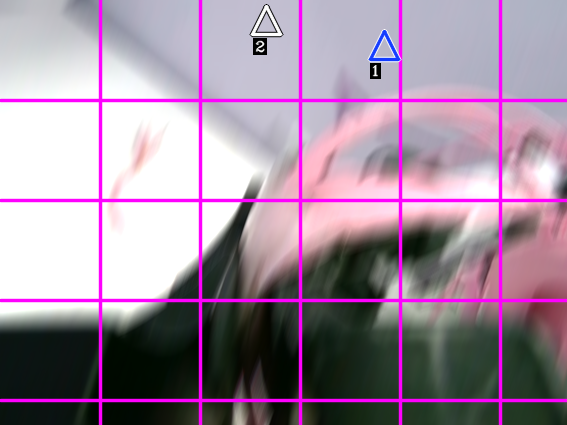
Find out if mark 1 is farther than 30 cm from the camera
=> yes
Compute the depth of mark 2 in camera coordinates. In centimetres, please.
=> 75.7
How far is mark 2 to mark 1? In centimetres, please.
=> 22.9
